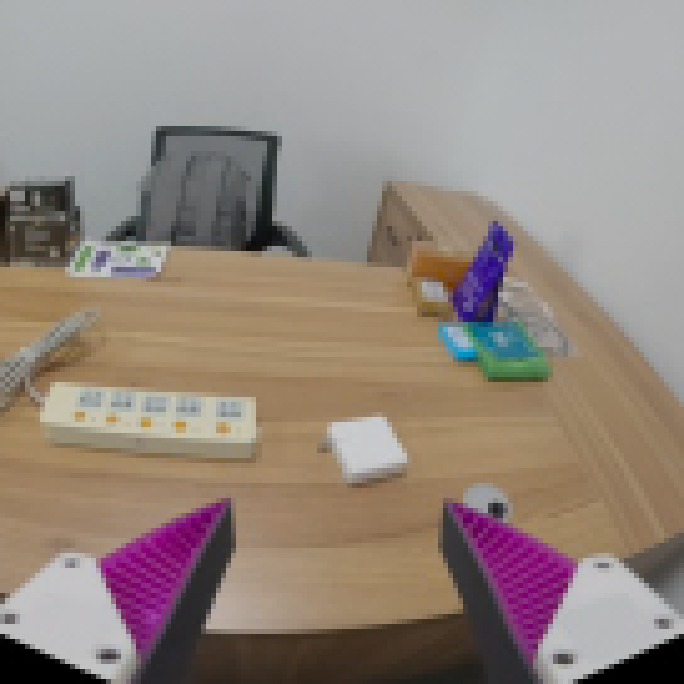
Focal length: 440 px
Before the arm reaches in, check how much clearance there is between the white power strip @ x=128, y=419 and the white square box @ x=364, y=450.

approximately 89 mm

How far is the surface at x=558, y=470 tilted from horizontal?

approximately 0 deg

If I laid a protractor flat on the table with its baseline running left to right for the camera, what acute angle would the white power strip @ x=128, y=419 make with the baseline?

approximately 9 deg

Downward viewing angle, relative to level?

approximately 36 deg

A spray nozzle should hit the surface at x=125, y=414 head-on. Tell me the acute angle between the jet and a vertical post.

approximately 2 deg

